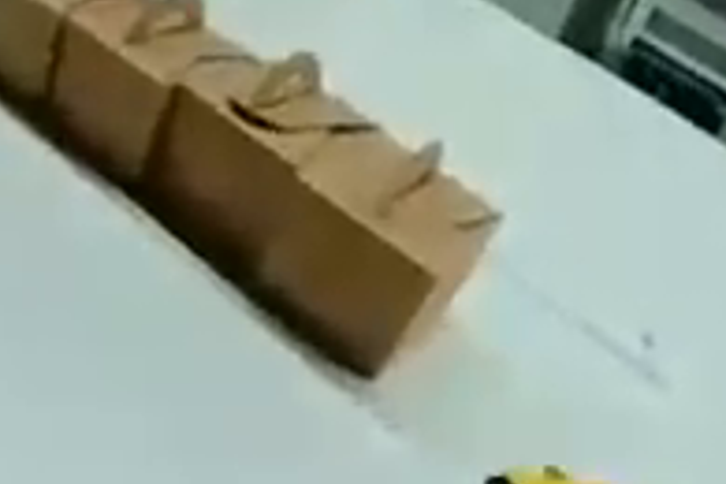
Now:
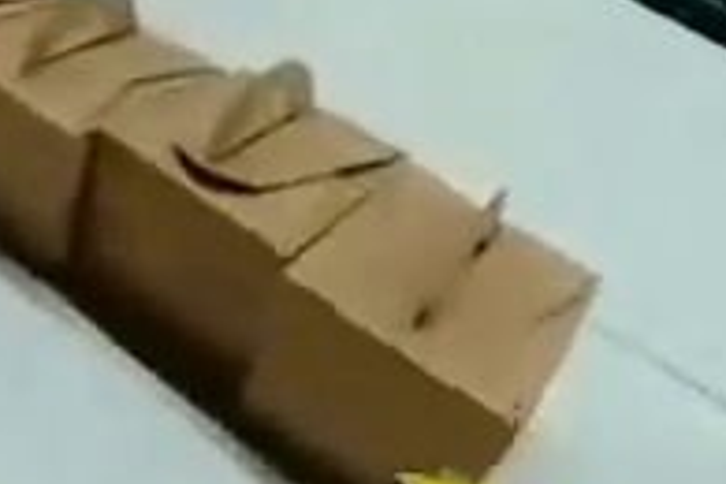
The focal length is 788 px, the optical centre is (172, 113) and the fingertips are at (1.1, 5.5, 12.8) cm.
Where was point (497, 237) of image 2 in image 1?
[432, 177]
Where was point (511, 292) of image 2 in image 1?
[440, 208]
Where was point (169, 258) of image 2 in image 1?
[218, 173]
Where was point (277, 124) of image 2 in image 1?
[296, 95]
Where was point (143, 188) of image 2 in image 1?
[206, 124]
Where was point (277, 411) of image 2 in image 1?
[283, 285]
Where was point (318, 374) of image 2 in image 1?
[312, 254]
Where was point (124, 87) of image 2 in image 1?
[194, 60]
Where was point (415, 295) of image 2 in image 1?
[379, 200]
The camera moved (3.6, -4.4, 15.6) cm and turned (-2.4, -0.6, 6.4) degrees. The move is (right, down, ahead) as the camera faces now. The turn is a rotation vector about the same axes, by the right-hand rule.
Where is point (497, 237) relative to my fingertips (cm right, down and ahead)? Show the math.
Same point in image 1: (432, 177)
Lens distortion: large, but it has little effect on this depth
Without the rotation = (432, 177) rotated by (2.4, 0.6, -6.4) degrees = (444, 114)
Disparity in y = 114 - 237 = -123 px
Pixels from centre = 114 - 113 = 1 px
Depth = (focal length * move down - pixels from centre * move ahead) / disparity = (788 * (-4.4) - 1 * 15.6) / (-123) = (-3467.2 - 15.6) / (-123) = -3482.8 / (-123) = 28.3 cm
Right of the camera ~ 12.6 cm
Down from the camera ~ 4.8 cm
Offset = (right, down, depth) - fingertips = (12.6, 4.8, 28.3) - (1.1, 5.5, 12.8) = (11.5, -0.7, 15.5) cm
Would closing now pinch that exact spot? no
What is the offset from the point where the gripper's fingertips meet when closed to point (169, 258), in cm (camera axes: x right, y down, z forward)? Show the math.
Same point in image 1: (218, 173)
Lens distortion: small
Without the rotation = (218, 173) rotated by (2.4, 0.6, -6.4) degrees = (231, 134)
Disparity in y = 134 - 258 = -124 px
Pixels from centre = 134 - 113 = 21 px
Depth = (focal length * move down - pixels from centre * move ahead) / disparity = (788 * (-4.4) - 21 * 15.6) / (-124) = (-3467.2 - 327.6) / (-124) = -3794.8 / (-124) = 30.6 cm
Right of the camera = (x - centre x) * depth / focal length = (169 - 172) * 30.6 / 788 = -0.1 cm
Down from the camera = (y - centre y) * depth / focal length = (258 - 113) * 30.6 / 788 = 5.6 cm
Offset = (right, down, depth) - fingertips = (-0.1, 5.6, 30.6) - (1.1, 5.5, 12.8) = (-1.2, 0.1, 17.8) cm
Would closing now pinch that exact spot? no
